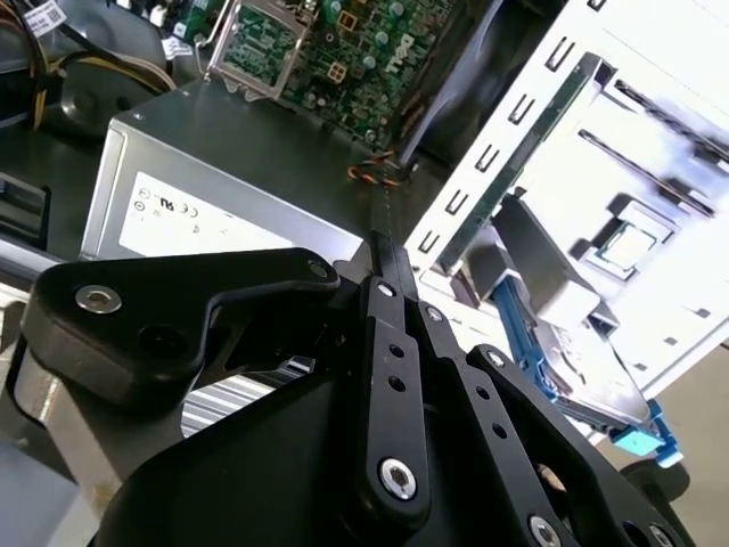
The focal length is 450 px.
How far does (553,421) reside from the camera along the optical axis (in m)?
0.098

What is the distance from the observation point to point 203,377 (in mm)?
90

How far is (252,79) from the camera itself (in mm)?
295

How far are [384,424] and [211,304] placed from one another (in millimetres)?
38

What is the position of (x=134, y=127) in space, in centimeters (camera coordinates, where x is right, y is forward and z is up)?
(-10.0, 19.6, 6.4)

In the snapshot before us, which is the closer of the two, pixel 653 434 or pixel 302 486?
pixel 302 486

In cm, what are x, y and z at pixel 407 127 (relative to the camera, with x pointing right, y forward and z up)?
(2.1, 21.7, 7.0)

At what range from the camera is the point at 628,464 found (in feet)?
6.024

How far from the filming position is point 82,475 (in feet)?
0.208

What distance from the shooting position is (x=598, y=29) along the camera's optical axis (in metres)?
0.158

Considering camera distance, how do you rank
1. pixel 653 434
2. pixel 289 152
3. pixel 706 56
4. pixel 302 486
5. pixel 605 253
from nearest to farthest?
1. pixel 302 486
2. pixel 289 152
3. pixel 653 434
4. pixel 706 56
5. pixel 605 253

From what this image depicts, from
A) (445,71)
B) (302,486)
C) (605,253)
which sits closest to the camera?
(302,486)

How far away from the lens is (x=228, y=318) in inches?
3.53

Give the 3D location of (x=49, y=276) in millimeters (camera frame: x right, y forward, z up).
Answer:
(-49, 70, -1)

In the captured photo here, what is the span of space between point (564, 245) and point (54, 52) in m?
0.411

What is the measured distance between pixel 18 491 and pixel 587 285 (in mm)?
454

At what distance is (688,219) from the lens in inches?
14.67

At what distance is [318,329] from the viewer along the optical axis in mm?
112

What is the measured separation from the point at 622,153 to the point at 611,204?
4.3cm

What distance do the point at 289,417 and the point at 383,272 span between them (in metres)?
0.067

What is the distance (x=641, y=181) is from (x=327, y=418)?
14.77 inches

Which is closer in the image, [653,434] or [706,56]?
[653,434]

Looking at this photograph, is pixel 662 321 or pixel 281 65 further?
pixel 662 321
